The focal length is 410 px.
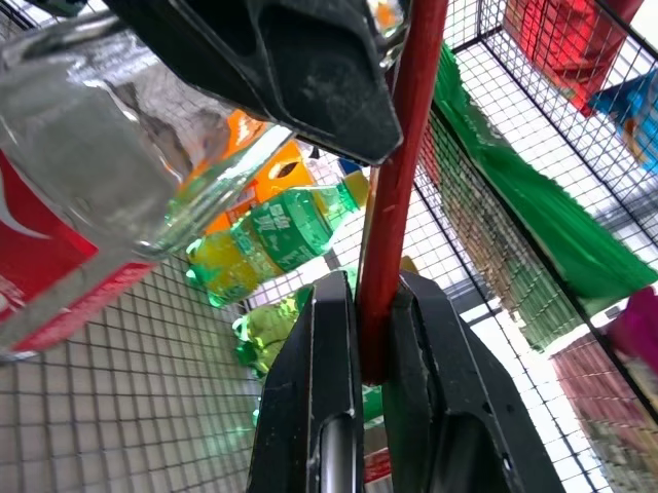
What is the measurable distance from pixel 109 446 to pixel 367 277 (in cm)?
17.6

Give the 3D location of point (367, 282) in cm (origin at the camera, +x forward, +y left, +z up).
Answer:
(7.9, -0.8, -0.7)

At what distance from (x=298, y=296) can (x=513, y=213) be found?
0.20 meters

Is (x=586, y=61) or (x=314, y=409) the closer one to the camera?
(x=314, y=409)

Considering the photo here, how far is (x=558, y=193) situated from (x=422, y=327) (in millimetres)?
115

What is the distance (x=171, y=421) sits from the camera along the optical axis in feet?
0.76

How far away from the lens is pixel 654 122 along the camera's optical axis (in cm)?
28.5

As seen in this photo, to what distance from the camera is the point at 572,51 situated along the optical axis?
333mm

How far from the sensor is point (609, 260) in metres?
0.14

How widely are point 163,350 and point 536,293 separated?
0.22 meters

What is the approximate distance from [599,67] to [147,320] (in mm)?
390

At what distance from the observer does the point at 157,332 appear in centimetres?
25.8

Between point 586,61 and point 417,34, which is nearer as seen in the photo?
point 417,34

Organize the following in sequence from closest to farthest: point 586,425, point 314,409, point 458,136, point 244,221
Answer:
point 314,409 < point 458,136 < point 586,425 < point 244,221

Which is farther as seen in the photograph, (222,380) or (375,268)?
(222,380)

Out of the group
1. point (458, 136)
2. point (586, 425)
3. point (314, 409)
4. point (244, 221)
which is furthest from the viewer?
point (244, 221)

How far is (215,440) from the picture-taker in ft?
0.85

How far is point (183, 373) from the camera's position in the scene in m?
0.26

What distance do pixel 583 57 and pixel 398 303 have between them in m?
0.36

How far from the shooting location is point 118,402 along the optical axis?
0.669ft

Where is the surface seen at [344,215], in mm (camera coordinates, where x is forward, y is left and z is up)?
(331, -17, 25)

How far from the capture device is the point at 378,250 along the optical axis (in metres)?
0.08

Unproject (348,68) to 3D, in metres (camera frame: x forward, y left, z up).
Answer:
(0.061, -0.004, 0.027)
